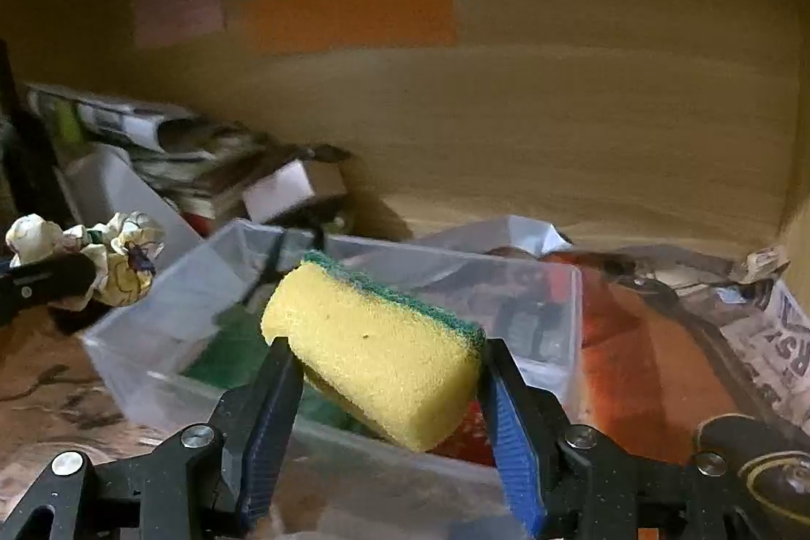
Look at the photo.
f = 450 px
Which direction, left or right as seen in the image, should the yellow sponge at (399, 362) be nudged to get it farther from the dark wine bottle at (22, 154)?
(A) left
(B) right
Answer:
B
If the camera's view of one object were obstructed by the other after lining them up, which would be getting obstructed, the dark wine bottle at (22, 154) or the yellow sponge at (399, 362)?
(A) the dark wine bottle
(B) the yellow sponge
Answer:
A
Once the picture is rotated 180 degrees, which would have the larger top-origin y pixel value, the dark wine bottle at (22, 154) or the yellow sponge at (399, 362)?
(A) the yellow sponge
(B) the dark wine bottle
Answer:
B
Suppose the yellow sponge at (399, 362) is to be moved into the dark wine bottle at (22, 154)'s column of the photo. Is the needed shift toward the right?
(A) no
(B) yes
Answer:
A
